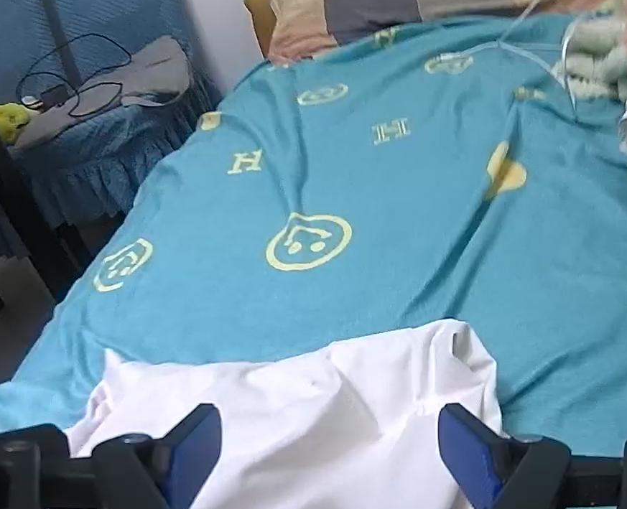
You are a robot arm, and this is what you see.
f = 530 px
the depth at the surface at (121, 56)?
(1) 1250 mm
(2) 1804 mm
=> 1
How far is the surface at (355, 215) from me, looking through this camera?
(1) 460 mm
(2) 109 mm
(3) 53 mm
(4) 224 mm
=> 1
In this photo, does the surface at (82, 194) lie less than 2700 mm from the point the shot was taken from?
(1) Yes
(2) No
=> 1
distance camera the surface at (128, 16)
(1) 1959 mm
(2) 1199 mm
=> 2
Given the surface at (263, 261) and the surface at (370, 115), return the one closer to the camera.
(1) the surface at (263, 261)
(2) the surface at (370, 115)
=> 1
